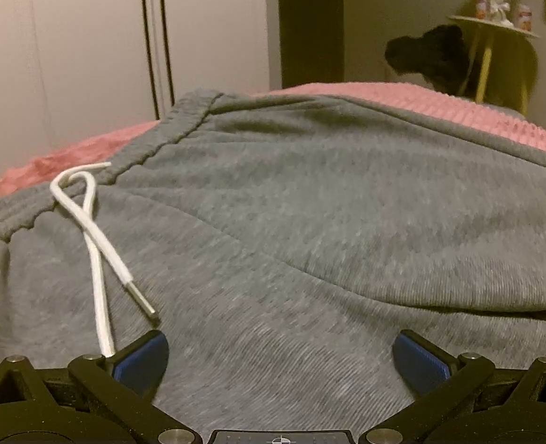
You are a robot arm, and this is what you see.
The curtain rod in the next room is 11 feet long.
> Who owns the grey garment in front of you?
I can't tell who owns it from the photo.
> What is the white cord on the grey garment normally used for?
Tightening the waist
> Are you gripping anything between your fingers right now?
No, the fingers are apart
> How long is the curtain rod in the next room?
The curtain rod in the next room is 11 feet long.
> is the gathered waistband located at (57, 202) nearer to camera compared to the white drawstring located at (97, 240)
No
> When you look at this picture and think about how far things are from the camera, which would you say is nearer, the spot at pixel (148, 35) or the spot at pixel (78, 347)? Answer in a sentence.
The nearer one is the spot at pixel (78, 347).
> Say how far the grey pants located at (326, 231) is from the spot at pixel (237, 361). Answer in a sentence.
The distance is about 9.6 centimeters.
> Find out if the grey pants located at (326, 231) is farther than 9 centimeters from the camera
Yes
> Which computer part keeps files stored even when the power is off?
The hard drive or SSD
